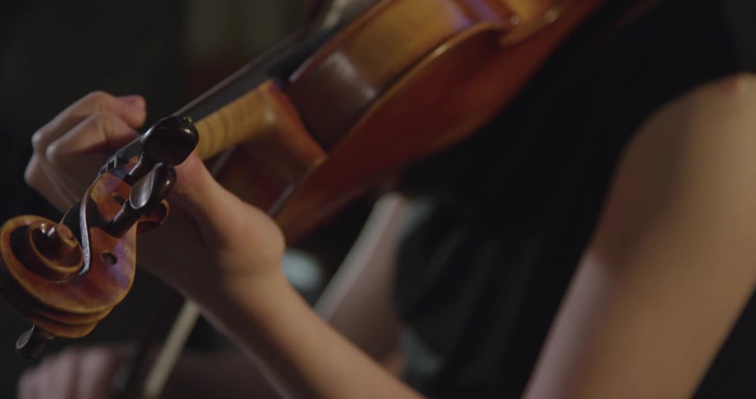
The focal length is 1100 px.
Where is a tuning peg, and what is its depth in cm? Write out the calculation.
Location: (143, 198)
Endpoints: (110, 234), (172, 166)
Size in pixels = sqrt((172 - 110)^2 + (234 - 166)^2) = 92 px
Actual size: about 3.4 cm
Depth = focal length * actual size / size in pixels = 1100 * 3.4 / 92 = 40.7 cm
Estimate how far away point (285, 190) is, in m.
0.57
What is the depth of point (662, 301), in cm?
54.9
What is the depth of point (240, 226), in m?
0.49
